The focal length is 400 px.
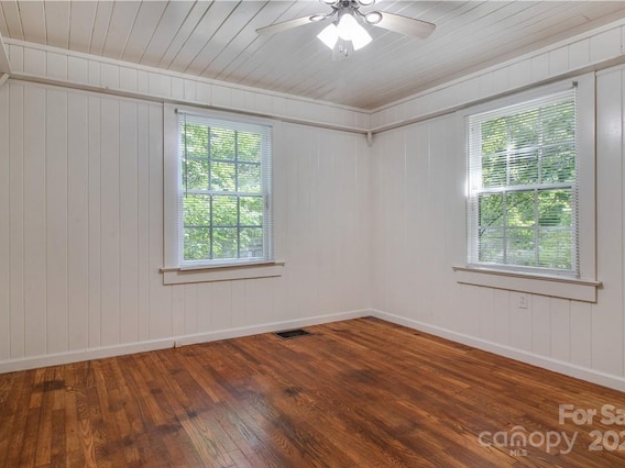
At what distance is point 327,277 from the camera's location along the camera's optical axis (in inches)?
190

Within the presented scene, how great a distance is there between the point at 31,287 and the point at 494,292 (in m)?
3.96

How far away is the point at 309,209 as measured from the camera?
4.68m

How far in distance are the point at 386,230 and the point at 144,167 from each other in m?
2.76

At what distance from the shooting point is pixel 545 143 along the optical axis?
10.6ft

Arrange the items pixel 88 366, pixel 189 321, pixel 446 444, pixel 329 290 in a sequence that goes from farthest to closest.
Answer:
pixel 329 290 → pixel 189 321 → pixel 88 366 → pixel 446 444

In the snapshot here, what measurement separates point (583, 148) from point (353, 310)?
3005mm

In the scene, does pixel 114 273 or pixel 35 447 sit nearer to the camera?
pixel 35 447

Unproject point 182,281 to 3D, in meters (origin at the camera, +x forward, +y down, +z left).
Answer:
(3.89, 0.46, 1.25)

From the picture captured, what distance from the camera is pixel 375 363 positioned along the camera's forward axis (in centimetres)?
339

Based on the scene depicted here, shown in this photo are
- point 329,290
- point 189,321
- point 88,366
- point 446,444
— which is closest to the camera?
point 446,444

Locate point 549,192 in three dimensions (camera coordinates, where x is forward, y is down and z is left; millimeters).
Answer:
(3214, -334, -1923)

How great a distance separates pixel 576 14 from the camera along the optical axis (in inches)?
107

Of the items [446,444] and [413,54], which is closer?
[446,444]

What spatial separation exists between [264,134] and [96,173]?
169cm

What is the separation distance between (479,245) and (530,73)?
156 centimetres

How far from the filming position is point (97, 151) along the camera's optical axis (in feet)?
11.5

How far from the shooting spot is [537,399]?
2.65 m

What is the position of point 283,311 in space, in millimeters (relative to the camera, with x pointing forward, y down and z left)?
(4506, 872, 326)

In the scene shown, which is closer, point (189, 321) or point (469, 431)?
point (469, 431)

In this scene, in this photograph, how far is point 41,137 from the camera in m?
3.30

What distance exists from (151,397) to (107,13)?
2627 mm

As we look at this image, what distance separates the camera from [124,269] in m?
3.63
